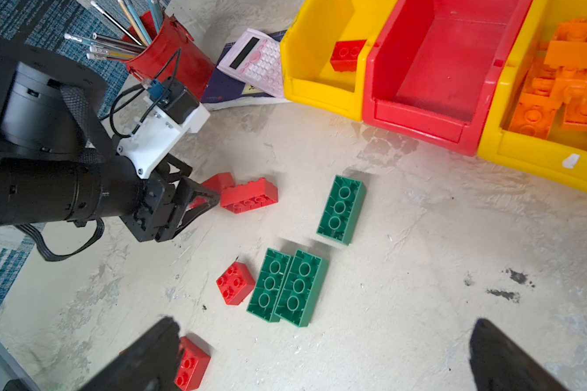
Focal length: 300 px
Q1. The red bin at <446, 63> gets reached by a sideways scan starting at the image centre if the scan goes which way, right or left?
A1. right

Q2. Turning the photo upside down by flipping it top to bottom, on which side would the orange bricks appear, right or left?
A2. right

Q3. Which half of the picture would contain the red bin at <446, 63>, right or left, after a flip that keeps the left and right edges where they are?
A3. right

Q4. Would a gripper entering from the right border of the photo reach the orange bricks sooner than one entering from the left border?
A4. yes

